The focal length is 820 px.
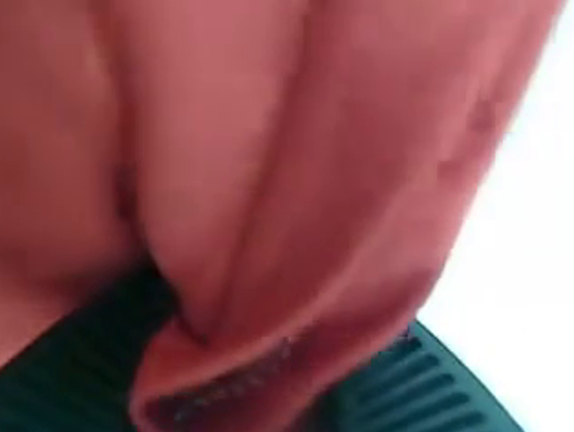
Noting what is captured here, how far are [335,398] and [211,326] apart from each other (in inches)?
0.75

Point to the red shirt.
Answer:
(225, 88)

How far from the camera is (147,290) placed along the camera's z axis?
0.393 ft

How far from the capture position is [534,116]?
0.390ft

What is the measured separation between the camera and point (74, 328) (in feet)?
0.361

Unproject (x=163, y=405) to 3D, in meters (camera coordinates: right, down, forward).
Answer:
(-0.015, 0.024, 0.105)

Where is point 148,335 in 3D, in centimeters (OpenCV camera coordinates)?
(-1.8, 1.6, 11.1)

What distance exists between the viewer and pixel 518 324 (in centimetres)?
14.0

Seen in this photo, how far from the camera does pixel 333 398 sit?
0.336 ft

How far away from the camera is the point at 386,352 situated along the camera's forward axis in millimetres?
109

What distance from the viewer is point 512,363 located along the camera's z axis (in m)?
0.145

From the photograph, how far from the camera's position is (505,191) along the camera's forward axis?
12.6 centimetres
